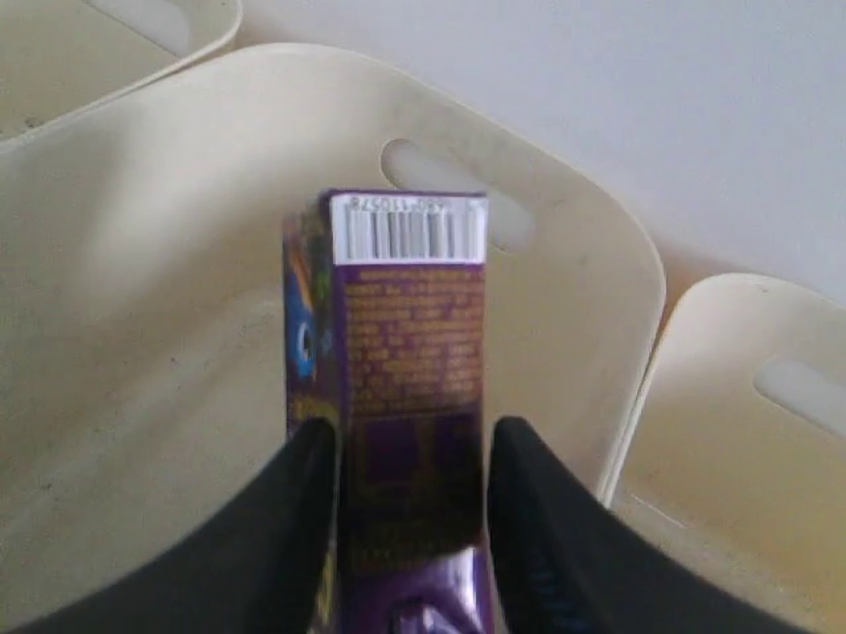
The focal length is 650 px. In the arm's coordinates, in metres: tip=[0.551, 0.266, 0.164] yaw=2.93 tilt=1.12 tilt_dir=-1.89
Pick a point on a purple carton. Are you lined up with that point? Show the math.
Purple carton: at (409, 344)
Going straight down, the gripper lands at: (417, 462)
Error right in the picture ≈ -0.008 m
Error up in the picture ≈ 0.007 m
Picture right, in the arm's axes = (cos(yaw), sin(yaw)) = (cos(2.93), sin(2.93)) = (-0.978, 0.210)
Picture up, in the arm's axes = (-sin(yaw), cos(yaw)) = (-0.210, -0.978)
Move = error right · picture right + error up · picture up = -0.008 · (-0.978, 0.210) + 0.007 · (-0.210, -0.978) = (0.006, -0.009) m
Target = tip + move = (0.551, 0.266) + (0.006, -0.009) = (0.557, 0.257) m
Length of the move = √(0.006² + (-0.009)²) = 0.011 m
Lined up (within 0.02 m)? 0.011 < 0.02, so yes
